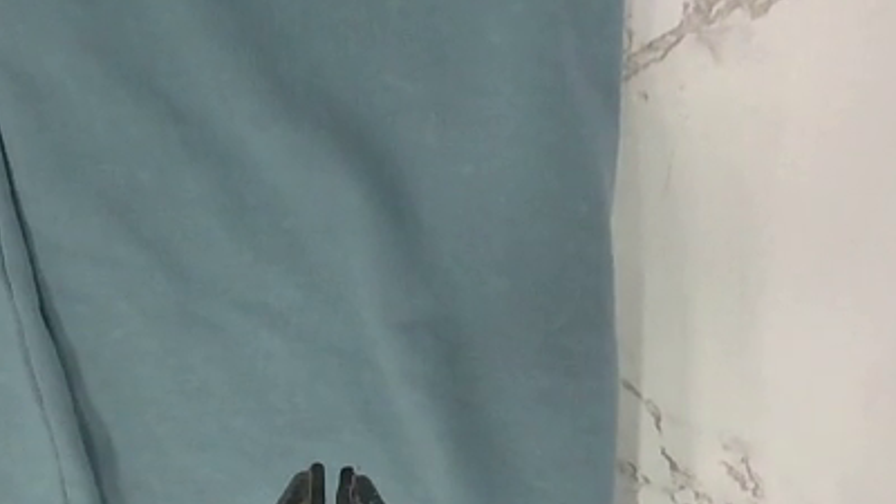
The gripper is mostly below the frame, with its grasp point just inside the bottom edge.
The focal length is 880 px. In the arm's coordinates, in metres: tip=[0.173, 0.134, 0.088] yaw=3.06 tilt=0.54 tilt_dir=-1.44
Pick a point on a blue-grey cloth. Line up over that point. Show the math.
Blue-grey cloth: at (99, 178)
Going straight down, the gripper lands at: (369, 347)
Offset right in the picture ≈ -0.066 m
Offset up in the picture ≈ 0.043 m
Picture right, in the arm's axes = (cos(yaw), sin(yaw)) = (cos(3.06), sin(3.06)) = (-0.997, 0.082)
Picture up, in the arm's axes = (-sin(yaw), cos(yaw)) = (-0.082, -0.997)
Move = offset right × picture right + offset up × picture up = -0.066 × (-0.997, 0.082) + 0.043 × (-0.082, -0.997) = (0.062, -0.048) m
New position = tip + move = (0.173, 0.134) + (0.062, -0.048) = (0.235, 0.086) m
Distance to move = √(0.062² + (-0.048)²) = 0.078 m
Lined up before the move (within 0.02 m)? 0.078 ≥ 0.02, so no
